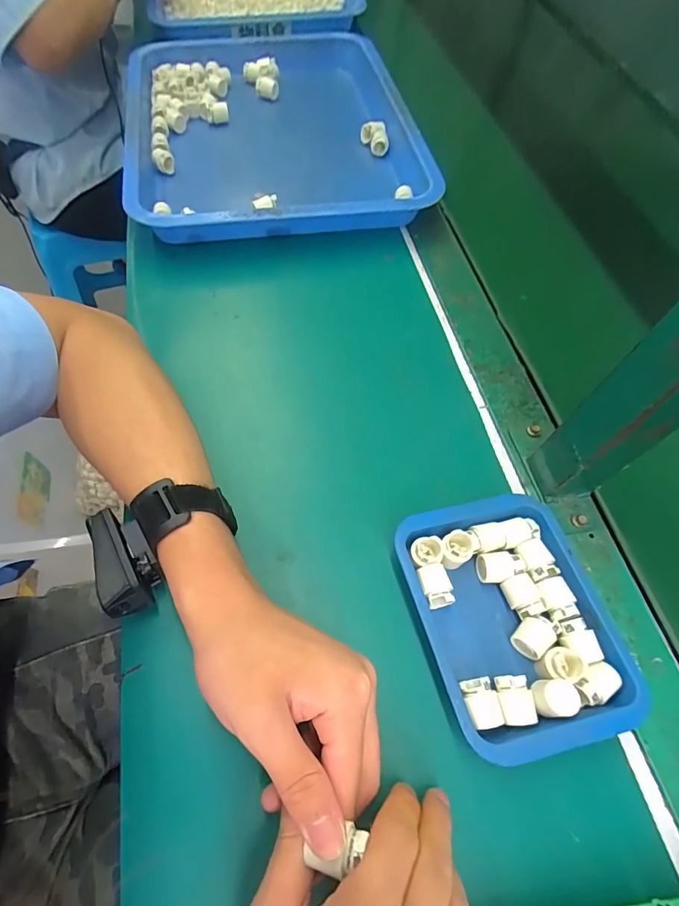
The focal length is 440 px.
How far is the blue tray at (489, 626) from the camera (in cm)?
29.5
